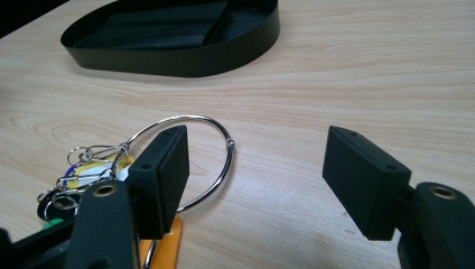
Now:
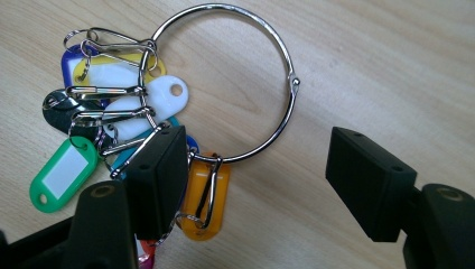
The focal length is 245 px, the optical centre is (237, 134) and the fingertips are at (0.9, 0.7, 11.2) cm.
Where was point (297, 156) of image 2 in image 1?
[245, 200]
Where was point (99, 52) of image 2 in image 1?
[90, 159]
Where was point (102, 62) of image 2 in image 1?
[92, 166]
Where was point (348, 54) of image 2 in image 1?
[273, 118]
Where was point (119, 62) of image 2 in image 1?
[104, 164]
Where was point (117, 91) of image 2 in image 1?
[92, 176]
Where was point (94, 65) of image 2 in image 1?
[86, 169]
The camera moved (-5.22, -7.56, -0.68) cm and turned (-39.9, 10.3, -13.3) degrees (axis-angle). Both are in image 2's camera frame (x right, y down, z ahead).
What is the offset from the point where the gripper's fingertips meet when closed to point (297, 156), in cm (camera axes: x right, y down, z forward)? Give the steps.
Same point in image 1: (245, 200)
Lens distortion: small
With the camera's turn undone = (245, 200) rotated by (39.9, -10.3, 13.3) degrees = (203, 16)
Disparity in y = 16 − 156 = -140 px
Pixels from centre = 16 − 134 = -118 px
Depth = (focal length × move down − pixels from centre × move ahead) ÷ disparity = (245 × (-7.56) − (-118) × (-0.68)) ÷ (-140) = (-1852.2 − 80.24) ÷ (-140) = -1932.44 ÷ (-140) = 13.8 cm
Right of the camera = (x − centre x) × depth ÷ focal length = (297 − 237) × 13.8 ÷ 245 = 3.4 cm
Down from the camera = (y − centre y) × depth ÷ focal length = (156 − 134) × 13.8 ÷ 245 = 1.2 cm
From the fingertips = (right, down, depth) − fingertips = (3.4, 1.2, 13.8) − (0.9, 0.7, 11.2) = (2.5, 0.5, 2.6) cm
Is that point where the fingertips would close? no
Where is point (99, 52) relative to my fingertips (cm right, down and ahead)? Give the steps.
Same point in image 1: (90, 159)
Lens distortion: small
With the camera's turn undone = (90, 159) rotated by (39.9, -10.3, 13.3) degrees = (-14, -109)
Disparity in y = -109 − 52 = -161 px
Pixels from centre = -109 − 134 = -243 px
Depth = (focal length × move down − pixels from centre × move ahead) ÷ disparity = (245 × (-7.56) − (-243) × (-0.68)) ÷ (-161) = (-1852.2 − 165.24) ÷ (-161) = -2017.44 ÷ (-161) = 12.5 cm
Right of the camera = (x − centre x) × depth ÷ focal length = (99 − 237) × 12.5 ÷ 245 = -7.0 cm
Down from the camera = (y − centre y) × depth ÷ focal length = (52 − 134) × 12.5 ÷ 245 = -4.2 cm
From the fingertips = (right, down, depth) − fingertips = (-7.0, -4.2, 12.5) − (0.9, 0.7, 11.2) = (-7.9, -4.9, 1.3) cm
Is that point where the fingertips would close? no
